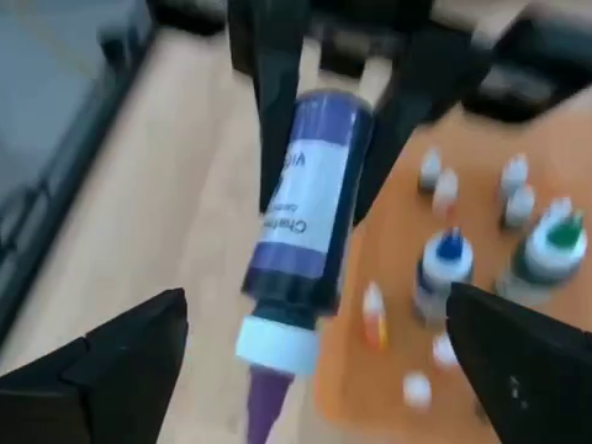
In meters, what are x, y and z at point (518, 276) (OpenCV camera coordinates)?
(0.148, 0.037, 0.271)

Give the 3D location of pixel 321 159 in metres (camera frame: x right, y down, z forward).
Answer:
(0.008, -0.020, 0.132)

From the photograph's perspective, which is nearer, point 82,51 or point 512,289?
point 512,289

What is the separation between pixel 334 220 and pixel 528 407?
7.1 centimetres

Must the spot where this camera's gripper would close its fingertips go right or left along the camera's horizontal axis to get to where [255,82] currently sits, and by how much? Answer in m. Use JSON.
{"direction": "left", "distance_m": 0.020}

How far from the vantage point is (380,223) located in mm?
363

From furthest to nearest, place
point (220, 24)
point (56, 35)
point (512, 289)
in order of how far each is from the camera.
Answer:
point (56, 35)
point (512, 289)
point (220, 24)

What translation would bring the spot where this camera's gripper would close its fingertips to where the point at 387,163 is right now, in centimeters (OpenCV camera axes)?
(2.8, -4.1, 3.7)

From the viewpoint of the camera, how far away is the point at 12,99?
6.364ft

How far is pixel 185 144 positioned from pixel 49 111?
1781 millimetres

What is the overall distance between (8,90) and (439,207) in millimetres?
2387

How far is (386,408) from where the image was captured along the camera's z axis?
28.7 cm

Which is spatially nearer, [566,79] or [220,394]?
[566,79]

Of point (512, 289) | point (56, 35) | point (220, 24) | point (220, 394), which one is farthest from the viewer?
point (56, 35)

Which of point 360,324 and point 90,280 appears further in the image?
point 90,280

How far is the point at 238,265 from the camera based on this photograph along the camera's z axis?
1.211ft

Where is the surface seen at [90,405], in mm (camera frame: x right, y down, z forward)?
(-31, 28, 59)

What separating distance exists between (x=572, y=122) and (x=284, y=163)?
1.184ft

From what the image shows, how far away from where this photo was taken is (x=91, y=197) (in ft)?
1.464

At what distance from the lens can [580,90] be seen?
6.08 inches

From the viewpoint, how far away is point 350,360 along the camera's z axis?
12.14 inches

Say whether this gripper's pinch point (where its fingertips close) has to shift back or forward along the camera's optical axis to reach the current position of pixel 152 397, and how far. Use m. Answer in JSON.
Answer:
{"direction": "back", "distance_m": 0.029}

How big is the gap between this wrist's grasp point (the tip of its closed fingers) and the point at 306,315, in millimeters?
17

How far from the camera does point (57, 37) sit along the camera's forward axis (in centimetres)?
213.4

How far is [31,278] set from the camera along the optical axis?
1.317ft

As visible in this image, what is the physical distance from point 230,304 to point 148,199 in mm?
162

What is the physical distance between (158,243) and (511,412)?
1.198 feet
